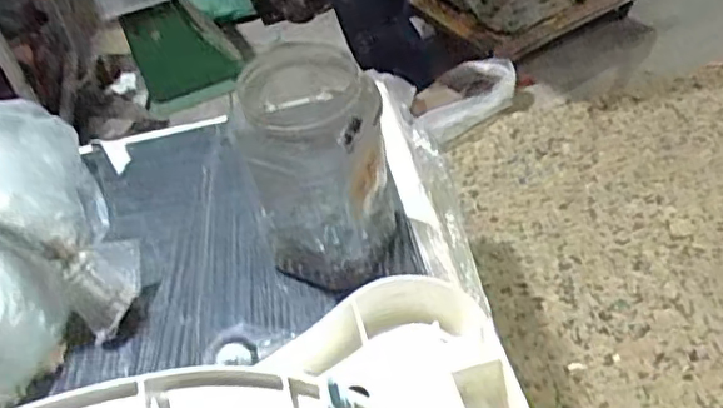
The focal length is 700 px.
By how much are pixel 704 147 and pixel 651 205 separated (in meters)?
0.244

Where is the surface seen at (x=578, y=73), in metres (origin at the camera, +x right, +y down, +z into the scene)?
(0.589, -0.355, 1.908)

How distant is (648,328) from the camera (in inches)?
52.09

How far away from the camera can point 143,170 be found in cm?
115.5

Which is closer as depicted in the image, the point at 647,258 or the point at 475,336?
the point at 475,336

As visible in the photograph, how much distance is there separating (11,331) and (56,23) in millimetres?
1691

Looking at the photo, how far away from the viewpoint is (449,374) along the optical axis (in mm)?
658

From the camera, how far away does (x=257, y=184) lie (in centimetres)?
82.0

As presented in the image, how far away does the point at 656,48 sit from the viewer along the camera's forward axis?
1.992 meters

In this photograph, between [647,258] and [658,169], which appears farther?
[658,169]

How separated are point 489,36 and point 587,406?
1055mm

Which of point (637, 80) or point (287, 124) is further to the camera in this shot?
point (637, 80)

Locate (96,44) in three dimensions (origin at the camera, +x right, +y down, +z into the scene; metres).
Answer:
(-0.945, -0.569, 2.511)

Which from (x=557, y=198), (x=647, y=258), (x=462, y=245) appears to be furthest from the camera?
(x=557, y=198)

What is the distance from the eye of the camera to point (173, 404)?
0.490 meters

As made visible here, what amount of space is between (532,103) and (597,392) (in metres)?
0.840

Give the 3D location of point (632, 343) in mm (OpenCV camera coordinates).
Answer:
(505, 260, 1310)

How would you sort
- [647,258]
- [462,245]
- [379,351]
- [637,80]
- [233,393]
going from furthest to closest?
[637,80]
[647,258]
[462,245]
[379,351]
[233,393]

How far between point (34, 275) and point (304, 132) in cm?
40.0

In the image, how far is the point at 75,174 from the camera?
1.095m

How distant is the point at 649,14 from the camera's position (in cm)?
204.2

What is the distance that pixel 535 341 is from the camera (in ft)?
4.379

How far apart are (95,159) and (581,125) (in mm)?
1146
